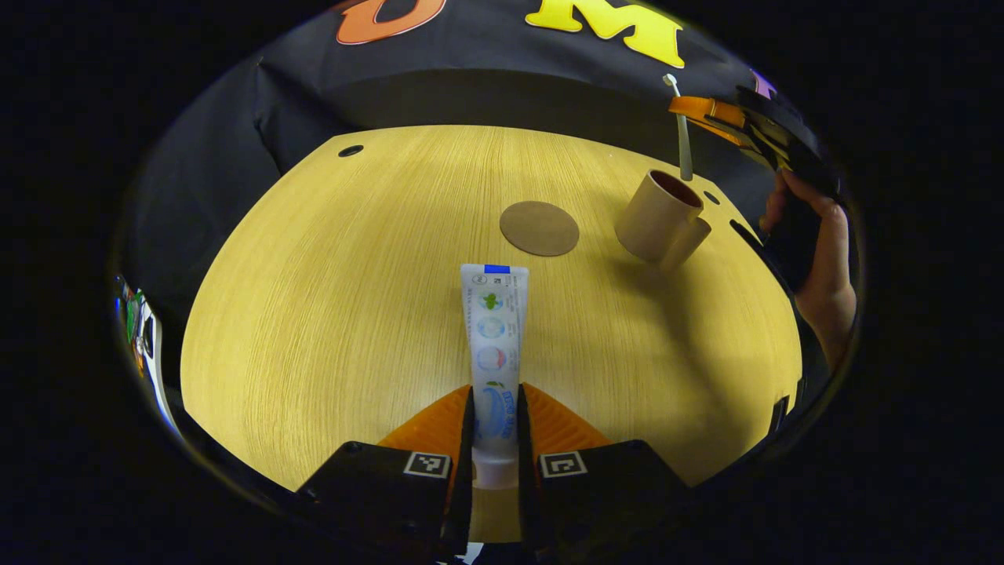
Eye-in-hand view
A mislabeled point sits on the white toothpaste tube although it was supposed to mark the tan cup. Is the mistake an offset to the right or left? left
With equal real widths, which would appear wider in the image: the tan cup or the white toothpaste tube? the white toothpaste tube
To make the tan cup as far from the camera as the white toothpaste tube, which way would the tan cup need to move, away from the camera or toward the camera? toward the camera
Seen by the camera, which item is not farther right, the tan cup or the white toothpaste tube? the white toothpaste tube
